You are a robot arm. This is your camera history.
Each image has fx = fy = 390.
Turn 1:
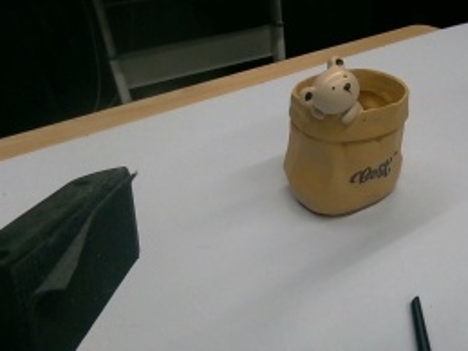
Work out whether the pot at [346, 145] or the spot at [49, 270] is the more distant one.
pot at [346, 145]

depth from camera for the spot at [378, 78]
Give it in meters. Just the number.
0.265

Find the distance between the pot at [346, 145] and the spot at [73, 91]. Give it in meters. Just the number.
1.681

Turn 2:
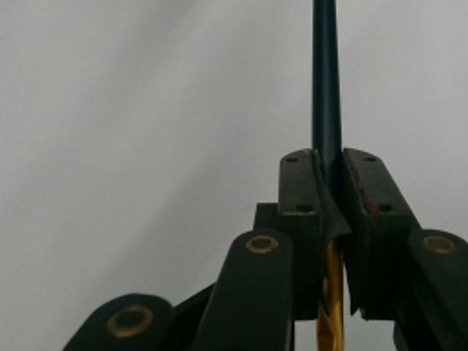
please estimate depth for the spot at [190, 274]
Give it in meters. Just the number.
0.197

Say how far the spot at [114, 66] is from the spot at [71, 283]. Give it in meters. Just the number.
0.109

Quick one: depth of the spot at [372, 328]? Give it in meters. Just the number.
0.184

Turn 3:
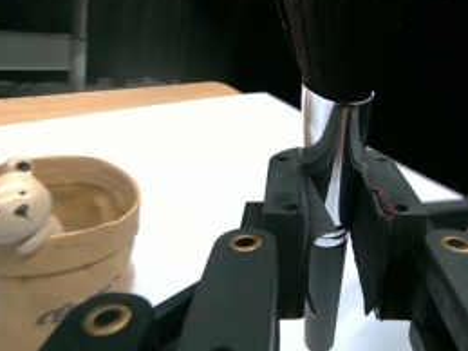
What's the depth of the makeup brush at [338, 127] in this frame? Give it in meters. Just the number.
0.082

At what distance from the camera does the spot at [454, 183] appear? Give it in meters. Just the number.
1.077

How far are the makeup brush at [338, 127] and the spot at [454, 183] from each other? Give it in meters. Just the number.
1.176

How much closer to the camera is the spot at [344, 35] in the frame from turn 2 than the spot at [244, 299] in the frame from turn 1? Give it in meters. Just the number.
0.034

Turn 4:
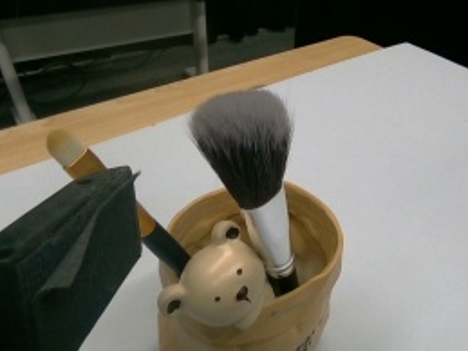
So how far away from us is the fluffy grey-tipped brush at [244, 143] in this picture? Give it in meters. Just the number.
0.088

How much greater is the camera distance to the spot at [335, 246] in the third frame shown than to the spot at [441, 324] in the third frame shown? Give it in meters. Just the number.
0.027

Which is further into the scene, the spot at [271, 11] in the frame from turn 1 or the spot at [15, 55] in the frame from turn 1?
spot at [271, 11] in the frame from turn 1

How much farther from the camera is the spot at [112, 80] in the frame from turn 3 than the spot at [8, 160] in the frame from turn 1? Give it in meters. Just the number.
1.934

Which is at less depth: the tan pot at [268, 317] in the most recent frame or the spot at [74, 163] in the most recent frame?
spot at [74, 163] in the most recent frame

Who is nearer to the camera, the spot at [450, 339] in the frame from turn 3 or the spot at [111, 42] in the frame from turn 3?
spot at [450, 339] in the frame from turn 3

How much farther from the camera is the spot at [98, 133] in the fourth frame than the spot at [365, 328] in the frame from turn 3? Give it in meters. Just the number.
0.128

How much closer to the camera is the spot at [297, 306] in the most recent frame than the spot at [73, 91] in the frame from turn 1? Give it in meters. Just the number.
1.563

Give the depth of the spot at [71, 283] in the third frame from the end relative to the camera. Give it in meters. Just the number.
0.205

